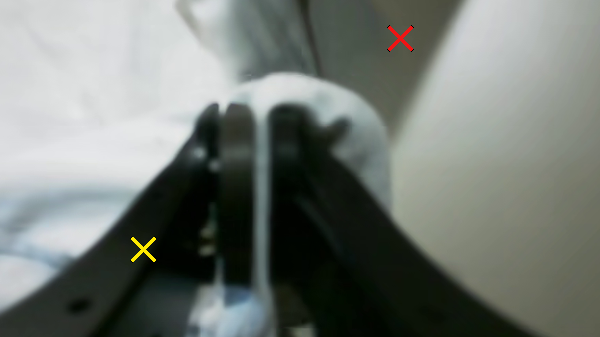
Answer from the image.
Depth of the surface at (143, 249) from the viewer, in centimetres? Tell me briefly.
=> Close to 6.8 cm.
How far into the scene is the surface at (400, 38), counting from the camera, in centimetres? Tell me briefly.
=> 17.7 cm from the camera.
